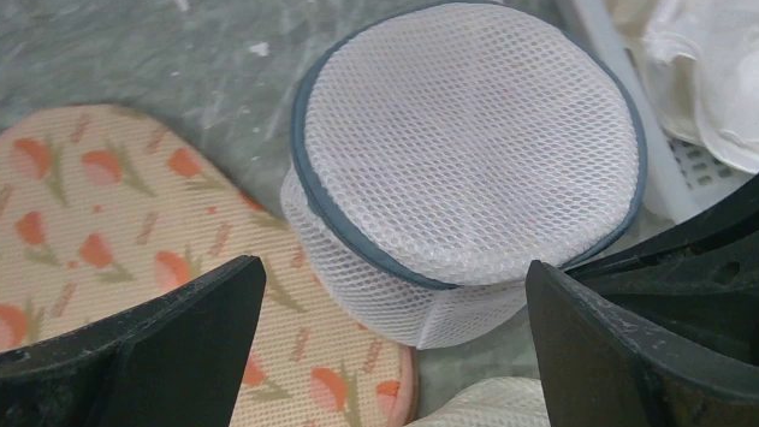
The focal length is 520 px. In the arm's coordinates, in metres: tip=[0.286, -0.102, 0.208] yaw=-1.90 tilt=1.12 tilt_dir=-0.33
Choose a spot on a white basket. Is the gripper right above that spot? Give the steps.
White basket: pixel (687, 191)
Spot straight below the gripper: (398, 286)
Gap right in the image ≈ 0.140 m
Gap up in the image ≈ 0.050 m
Image right, in the arm's axes = (cos(yaw), sin(yaw)) = (cos(-1.90), sin(-1.90)) = (-0.323, -0.946)
Image up, in the arm's axes = (-sin(yaw), cos(yaw)) = (0.946, -0.323)
Move = gap right × image right + gap up × image up = 0.140 × (-0.323, -0.946) + 0.050 × (0.946, -0.323) = (0.002, -0.149) m
New position = tip + move = (0.286, -0.102) + (0.002, -0.149) = (0.288, -0.251) m
Length of the move = √(0.002² + (-0.149)²) = 0.149 m
Lined up (within 0.02 m)? 0.149 ≥ 0.02, so no
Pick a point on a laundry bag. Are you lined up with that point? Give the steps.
Laundry bag: pixel (467, 173)
Spot straight below the gripper: (398, 286)
Gap right in the image ≈ 0.028 m
Gap up in the image ≈ 0.049 m
Image right, in the arm's axes = (cos(yaw), sin(yaw)) = (cos(-1.90), sin(-1.90)) = (-0.323, -0.946)
Image up, in the arm's axes = (-sin(yaw), cos(yaw)) = (0.946, -0.323)
Move = gap right × image right + gap up × image up = 0.028 × (-0.323, -0.946) + 0.049 × (0.946, -0.323) = (0.037, -0.042) m
New position = tip + move = (0.286, -0.102) + (0.037, -0.042) = (0.323, -0.144) m
Length of the move = √(0.037² + (-0.042)²) = 0.056 m
Lined up (within 0.02 m)? 0.056 ≥ 0.02, so no
